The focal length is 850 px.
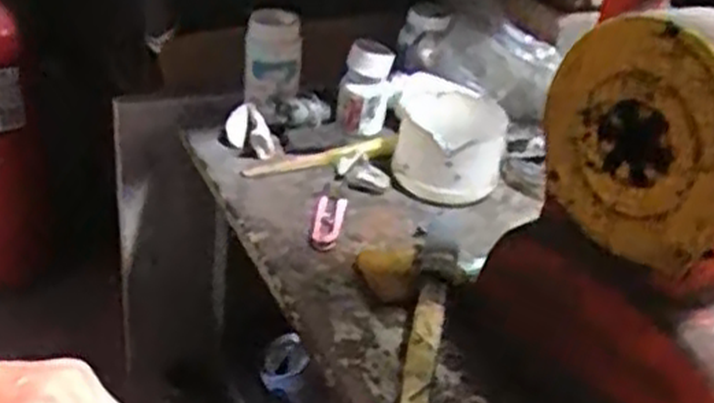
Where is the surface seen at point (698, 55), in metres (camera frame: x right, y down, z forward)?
(0.171, -0.073, 0.434)

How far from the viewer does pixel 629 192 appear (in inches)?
18.73

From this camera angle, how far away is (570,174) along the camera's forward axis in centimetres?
51.4

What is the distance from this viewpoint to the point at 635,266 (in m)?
0.48

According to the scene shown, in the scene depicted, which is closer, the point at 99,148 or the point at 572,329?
the point at 572,329

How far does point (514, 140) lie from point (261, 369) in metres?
0.34

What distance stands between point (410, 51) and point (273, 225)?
0.25m

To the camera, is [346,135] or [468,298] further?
[346,135]

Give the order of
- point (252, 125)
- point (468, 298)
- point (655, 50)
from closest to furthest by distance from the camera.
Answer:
point (655, 50)
point (468, 298)
point (252, 125)

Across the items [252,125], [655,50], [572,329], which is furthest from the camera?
[252,125]

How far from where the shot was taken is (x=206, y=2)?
2.494ft

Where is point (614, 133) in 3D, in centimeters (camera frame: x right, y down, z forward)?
(14.1, -3.7, 47.3)

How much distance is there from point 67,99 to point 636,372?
3.002ft

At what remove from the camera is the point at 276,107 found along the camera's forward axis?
0.77 meters

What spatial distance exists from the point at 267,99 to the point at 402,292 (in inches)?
10.14

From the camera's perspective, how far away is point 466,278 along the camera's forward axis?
1.978ft

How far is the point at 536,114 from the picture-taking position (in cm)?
78.7

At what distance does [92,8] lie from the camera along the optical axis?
1.06 metres

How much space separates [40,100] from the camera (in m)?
1.19

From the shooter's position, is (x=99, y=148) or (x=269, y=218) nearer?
(x=269, y=218)

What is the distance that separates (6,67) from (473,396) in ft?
2.38

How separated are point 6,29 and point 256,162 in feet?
1.45

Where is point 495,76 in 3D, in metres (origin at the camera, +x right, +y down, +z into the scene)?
(0.127, -0.115, 0.789)
